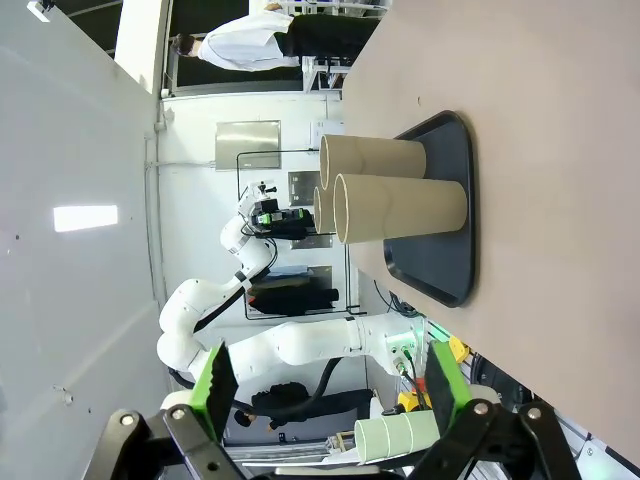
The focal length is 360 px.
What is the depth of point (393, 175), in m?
0.537
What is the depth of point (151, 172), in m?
3.860
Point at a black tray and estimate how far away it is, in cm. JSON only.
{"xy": [434, 264], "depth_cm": 53.0}
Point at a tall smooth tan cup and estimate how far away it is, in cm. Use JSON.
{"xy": [374, 207], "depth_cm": 40.2}
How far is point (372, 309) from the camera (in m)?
3.949
